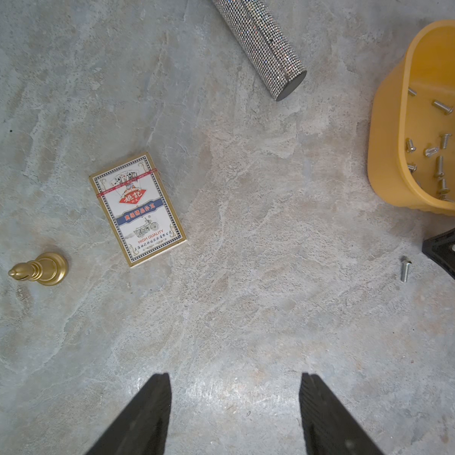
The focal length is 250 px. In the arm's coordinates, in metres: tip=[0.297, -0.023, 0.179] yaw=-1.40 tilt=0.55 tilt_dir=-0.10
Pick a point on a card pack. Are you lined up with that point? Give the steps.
Card pack: pixel (137, 208)
Going straight down, the gripper lands at: (214, 298)
Gap right in the image ≈ -0.072 m
Gap up in the image ≈ 0.081 m
Image right, in the arm's axes = (cos(yaw), sin(yaw)) = (cos(-1.40), sin(-1.40)) = (0.170, -0.985)
Image up, in the arm's axes = (-sin(yaw), cos(yaw)) = (0.985, 0.170)
Move = gap right × image right + gap up × image up = -0.072 × (0.170, -0.985) + 0.081 × (0.985, 0.170) = (0.068, 0.085) m
Goal = tip + move = (0.297, -0.023) + (0.068, 0.085) = (0.365, 0.062) m
Length of the move = √(0.068² + 0.085²) = 0.109 m
Lined up (within 0.02 m)? 0.109 ≥ 0.02, so no
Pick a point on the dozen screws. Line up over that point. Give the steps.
Dozen screws: pixel (440, 171)
Going straight down, the gripper lands at: (214, 298)
Gap right in the image ≈ 0.254 m
Gap up in the image ≈ 0.127 m
Image right, in the arm's axes = (cos(yaw), sin(yaw)) = (cos(-1.40), sin(-1.40)) = (0.170, -0.985)
Image up, in the arm's axes = (-sin(yaw), cos(yaw)) = (0.985, 0.170)
Move = gap right × image right + gap up × image up = 0.254 × (0.170, -0.985) + 0.127 × (0.985, 0.170) = (0.168, -0.229) m
Goal = tip + move = (0.297, -0.023) + (0.168, -0.229) = (0.465, -0.252) m
Length of the move = √(0.168² + (-0.229)²) = 0.284 m
Already lined up (within 0.02 m)? 0.284 ≥ 0.02, so no
